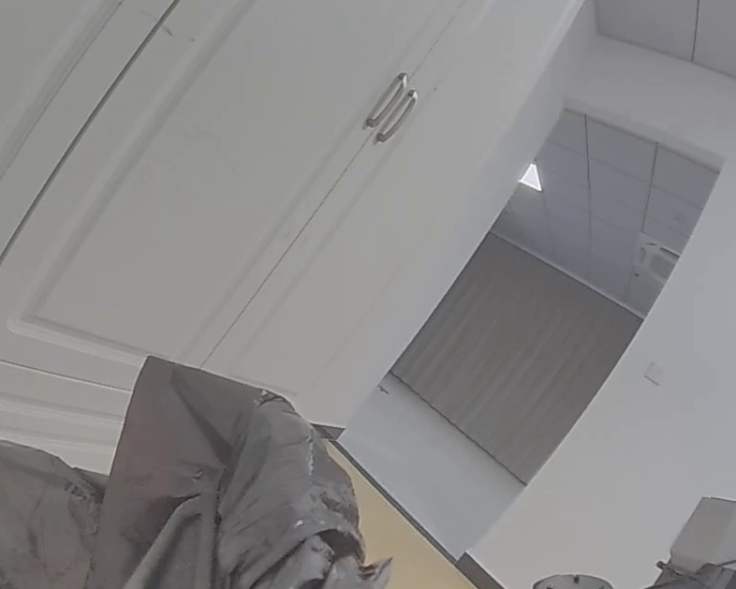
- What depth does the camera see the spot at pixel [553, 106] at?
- Around 271 cm.
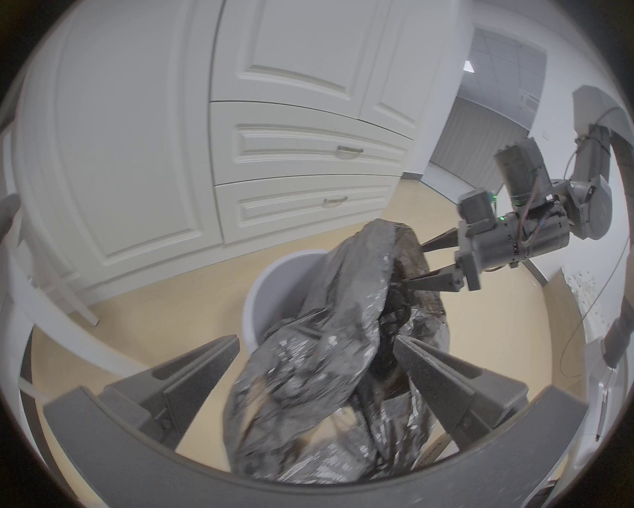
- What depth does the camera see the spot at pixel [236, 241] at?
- Around 50 cm.
